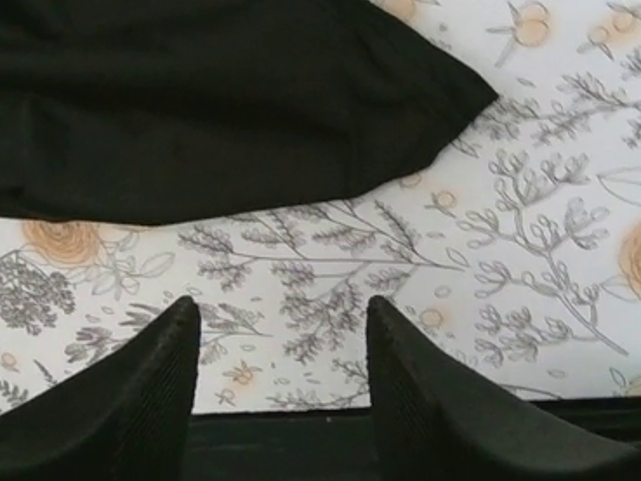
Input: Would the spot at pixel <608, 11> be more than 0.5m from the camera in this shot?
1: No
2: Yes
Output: 1: No
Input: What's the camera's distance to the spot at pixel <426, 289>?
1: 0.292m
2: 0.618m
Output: 1: 0.292m
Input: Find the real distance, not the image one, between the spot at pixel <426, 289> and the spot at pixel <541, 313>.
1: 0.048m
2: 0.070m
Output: 1: 0.048m
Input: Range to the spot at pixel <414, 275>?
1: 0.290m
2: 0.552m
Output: 1: 0.290m
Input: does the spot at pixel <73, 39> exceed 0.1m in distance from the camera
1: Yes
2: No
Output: 1: Yes
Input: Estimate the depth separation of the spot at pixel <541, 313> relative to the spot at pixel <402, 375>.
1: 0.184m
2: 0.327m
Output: 1: 0.184m
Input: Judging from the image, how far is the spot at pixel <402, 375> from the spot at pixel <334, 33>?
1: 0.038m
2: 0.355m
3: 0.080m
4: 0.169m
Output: 4: 0.169m
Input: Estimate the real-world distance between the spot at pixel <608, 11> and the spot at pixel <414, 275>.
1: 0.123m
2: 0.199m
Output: 1: 0.123m
